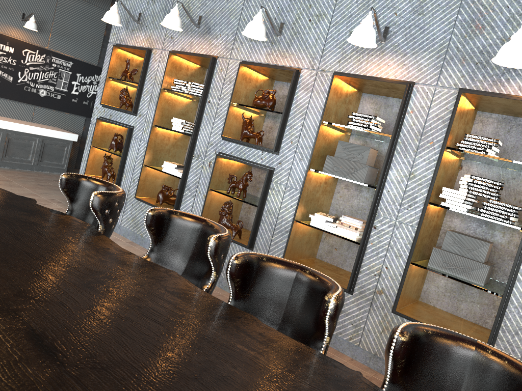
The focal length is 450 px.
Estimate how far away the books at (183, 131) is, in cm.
532.1
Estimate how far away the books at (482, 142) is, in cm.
351.3
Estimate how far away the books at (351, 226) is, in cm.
401.8
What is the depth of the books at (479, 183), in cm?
346.7
